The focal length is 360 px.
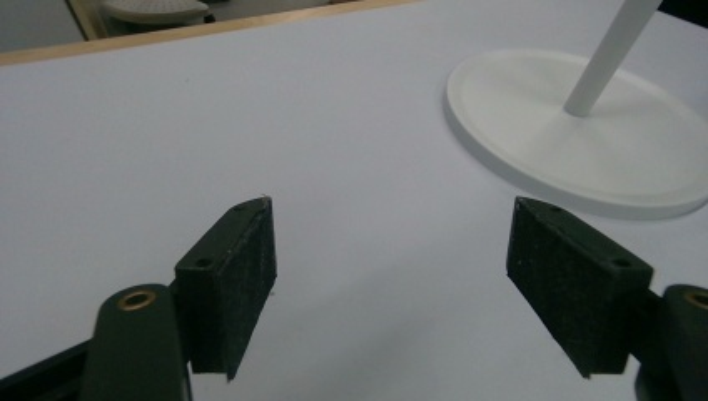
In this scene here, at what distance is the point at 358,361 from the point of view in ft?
0.519

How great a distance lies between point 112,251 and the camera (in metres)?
0.188

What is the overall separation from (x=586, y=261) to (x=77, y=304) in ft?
0.667

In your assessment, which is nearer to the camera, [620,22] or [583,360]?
[583,360]

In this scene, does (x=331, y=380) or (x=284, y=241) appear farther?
(x=284, y=241)

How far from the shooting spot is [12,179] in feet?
0.713

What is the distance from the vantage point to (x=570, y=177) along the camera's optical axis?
23.7cm

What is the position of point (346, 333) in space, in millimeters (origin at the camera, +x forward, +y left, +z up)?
(166, 4, -61)

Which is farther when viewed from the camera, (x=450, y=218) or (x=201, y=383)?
(x=450, y=218)

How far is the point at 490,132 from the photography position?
26.5cm

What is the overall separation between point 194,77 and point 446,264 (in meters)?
0.257

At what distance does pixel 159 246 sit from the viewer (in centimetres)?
19.1

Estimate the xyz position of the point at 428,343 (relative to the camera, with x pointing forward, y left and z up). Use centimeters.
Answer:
(16.5, -3.4, -6.5)

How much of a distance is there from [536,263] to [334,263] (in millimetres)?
118

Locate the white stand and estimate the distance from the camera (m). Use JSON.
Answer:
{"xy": [575, 136], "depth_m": 0.274}

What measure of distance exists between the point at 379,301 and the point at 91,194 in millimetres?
180

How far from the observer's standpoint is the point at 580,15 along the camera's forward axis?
456 millimetres

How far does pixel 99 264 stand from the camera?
182 millimetres
